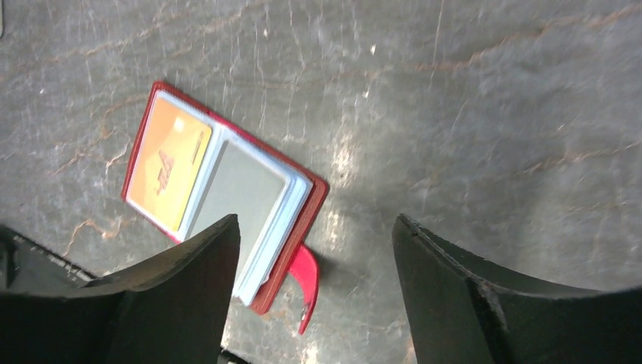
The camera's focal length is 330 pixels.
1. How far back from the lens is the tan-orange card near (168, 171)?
23.8 centimeters
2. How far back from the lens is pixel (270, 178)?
19.9 centimeters
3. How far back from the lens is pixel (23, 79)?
33.4 centimeters
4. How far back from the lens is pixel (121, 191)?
27.7 centimeters
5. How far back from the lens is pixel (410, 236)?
12.2 centimeters
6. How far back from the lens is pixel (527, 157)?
14.9 centimeters
